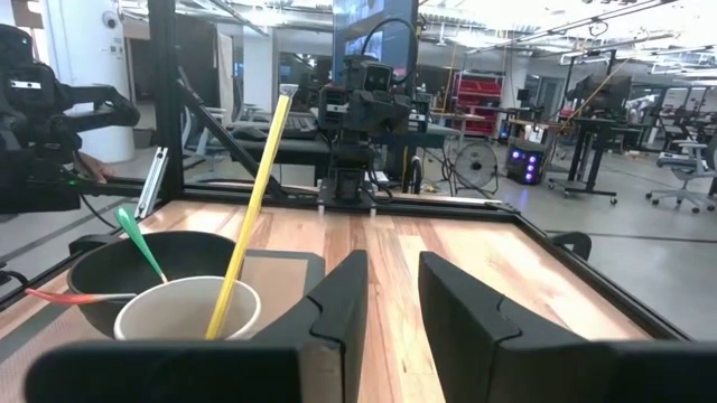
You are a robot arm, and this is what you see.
the yellow utensil vertical displacement from fingertip boresight, wrist camera ... Down by 11.3 centimeters
lateral move to align with the white cup ... Left by 14.4 centimeters
the white cup height off gripper centerline, wrist view ... Down by 10.3 centimeters
the white cup ahead of fingertips along the gripper's axis ... 11.3 centimeters
the yellow utensil left or right of hand ... Left
